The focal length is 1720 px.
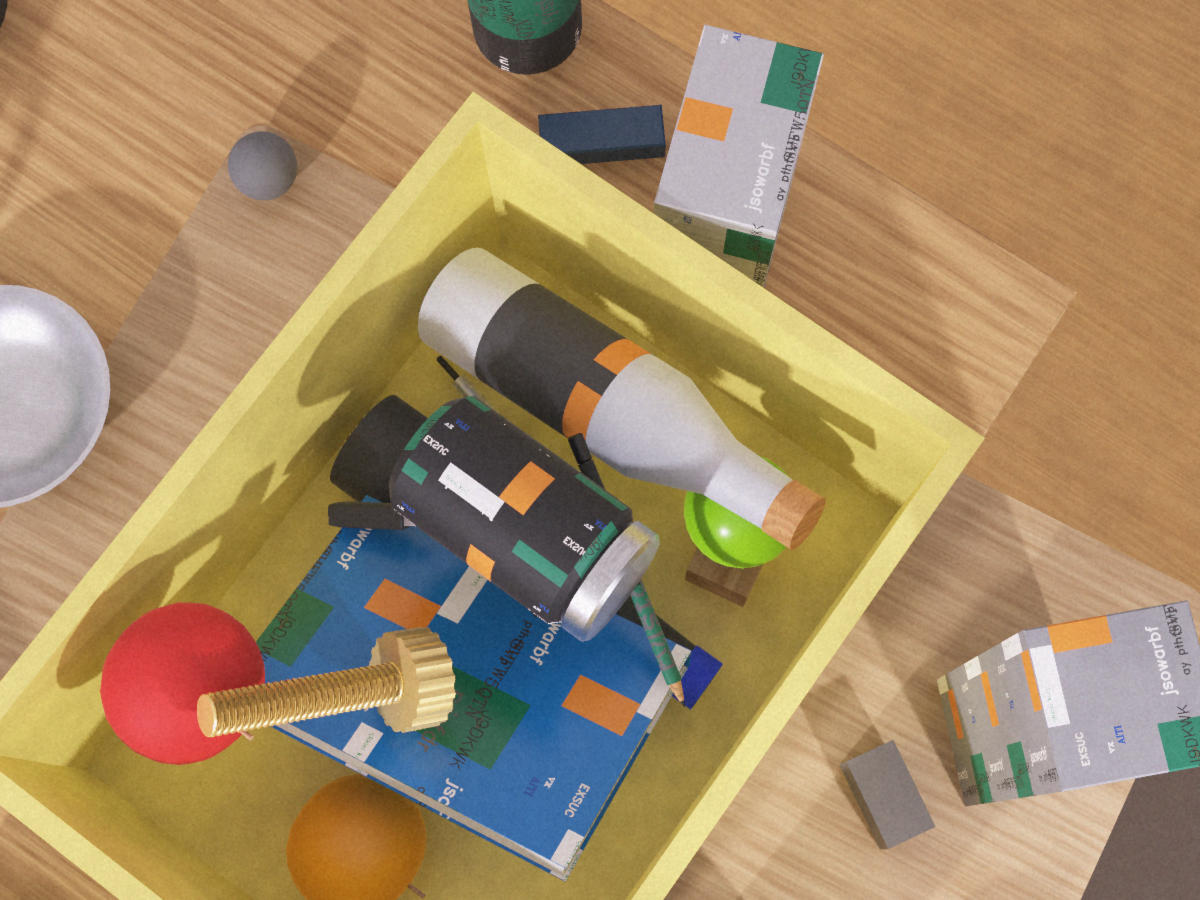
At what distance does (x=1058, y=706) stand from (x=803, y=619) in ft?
0.776

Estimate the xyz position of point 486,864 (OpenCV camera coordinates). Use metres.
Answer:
(-0.061, 0.223, 0.925)

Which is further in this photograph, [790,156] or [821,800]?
[821,800]

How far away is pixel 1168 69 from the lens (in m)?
2.021

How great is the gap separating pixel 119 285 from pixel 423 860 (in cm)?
37.7

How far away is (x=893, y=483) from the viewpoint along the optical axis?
3.020 feet

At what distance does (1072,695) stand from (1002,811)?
0.218 meters

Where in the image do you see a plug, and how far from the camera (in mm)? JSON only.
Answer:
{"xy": [366, 516], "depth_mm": 888}

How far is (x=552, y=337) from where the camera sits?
0.874m

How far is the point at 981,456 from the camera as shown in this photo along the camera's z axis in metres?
1.917

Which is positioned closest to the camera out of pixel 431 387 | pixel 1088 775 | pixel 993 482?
pixel 1088 775

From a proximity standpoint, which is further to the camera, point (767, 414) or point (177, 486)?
point (767, 414)

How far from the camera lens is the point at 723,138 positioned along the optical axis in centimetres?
84.6

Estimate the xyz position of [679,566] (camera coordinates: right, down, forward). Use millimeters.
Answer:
(44, 65, 961)

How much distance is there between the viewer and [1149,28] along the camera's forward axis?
6.673 feet

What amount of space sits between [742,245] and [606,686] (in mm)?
230

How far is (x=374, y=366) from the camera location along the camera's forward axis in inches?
37.15

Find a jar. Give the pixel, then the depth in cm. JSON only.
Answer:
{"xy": [521, 516], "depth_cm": 79.1}

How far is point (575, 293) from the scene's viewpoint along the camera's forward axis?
999 mm
